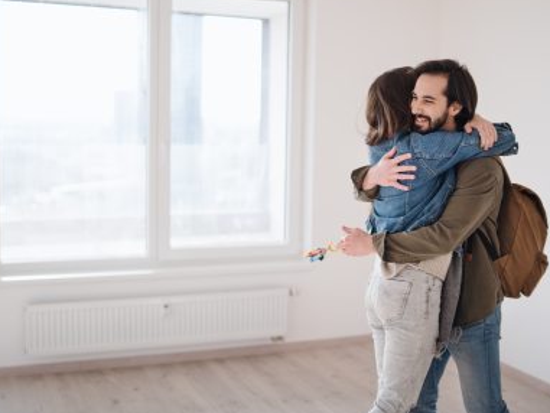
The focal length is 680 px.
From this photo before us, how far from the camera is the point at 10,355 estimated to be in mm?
3899

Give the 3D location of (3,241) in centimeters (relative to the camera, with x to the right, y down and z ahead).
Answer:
(-156, 20, 397)

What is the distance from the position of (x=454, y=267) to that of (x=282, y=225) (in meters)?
2.50

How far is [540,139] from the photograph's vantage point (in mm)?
3682

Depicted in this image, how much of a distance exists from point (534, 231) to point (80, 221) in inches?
111

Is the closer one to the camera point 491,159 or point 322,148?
point 491,159

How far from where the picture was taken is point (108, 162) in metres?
4.11

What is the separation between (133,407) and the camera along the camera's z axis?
11.2 feet

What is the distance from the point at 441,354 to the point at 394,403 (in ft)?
0.71

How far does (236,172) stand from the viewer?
437cm

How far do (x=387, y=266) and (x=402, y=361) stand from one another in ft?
0.94

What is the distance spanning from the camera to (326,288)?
14.7 ft

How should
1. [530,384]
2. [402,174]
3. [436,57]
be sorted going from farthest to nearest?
[436,57] → [530,384] → [402,174]

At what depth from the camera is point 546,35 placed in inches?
143

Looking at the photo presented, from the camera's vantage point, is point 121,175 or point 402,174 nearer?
point 402,174

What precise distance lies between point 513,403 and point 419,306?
1.85 meters

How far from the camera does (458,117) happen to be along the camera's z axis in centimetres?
202

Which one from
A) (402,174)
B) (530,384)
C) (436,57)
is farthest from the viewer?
(436,57)

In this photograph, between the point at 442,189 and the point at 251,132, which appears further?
the point at 251,132

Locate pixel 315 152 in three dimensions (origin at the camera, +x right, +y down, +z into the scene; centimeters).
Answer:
(26, -35, 435)

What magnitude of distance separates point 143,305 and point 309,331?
112cm

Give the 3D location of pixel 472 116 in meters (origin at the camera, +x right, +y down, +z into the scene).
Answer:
(0.60, -0.27, 2.01)

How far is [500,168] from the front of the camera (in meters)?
2.01
